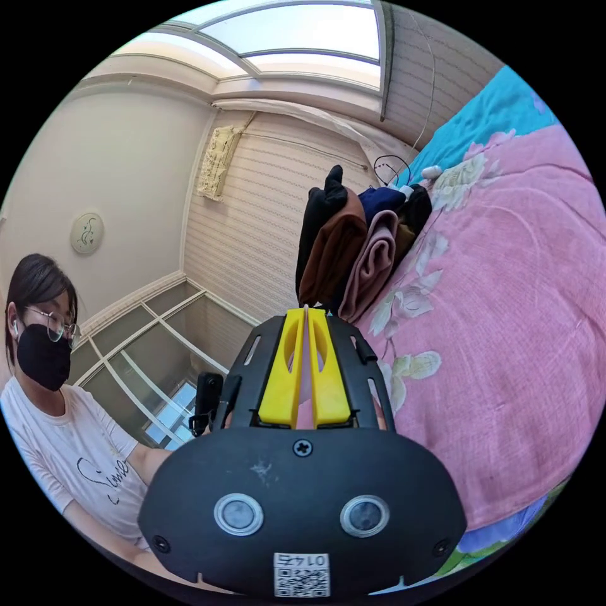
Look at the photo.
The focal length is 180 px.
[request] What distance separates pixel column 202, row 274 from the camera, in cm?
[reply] 317.1 centimetres
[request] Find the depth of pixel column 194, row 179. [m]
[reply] 2.082 metres
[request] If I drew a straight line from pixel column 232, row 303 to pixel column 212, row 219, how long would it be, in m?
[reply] 1.616 metres
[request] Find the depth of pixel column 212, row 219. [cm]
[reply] 252.4 centimetres
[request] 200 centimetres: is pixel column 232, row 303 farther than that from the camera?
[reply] yep
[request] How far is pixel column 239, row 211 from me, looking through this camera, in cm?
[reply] 236.0 centimetres
